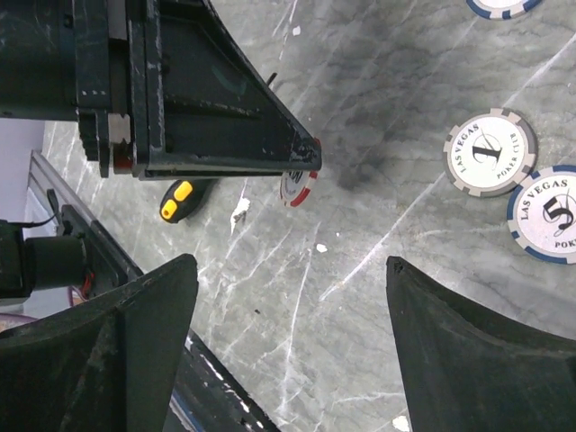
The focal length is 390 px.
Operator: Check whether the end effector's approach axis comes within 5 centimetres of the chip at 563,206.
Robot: Nope
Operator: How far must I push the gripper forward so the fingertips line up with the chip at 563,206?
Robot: 22 millimetres
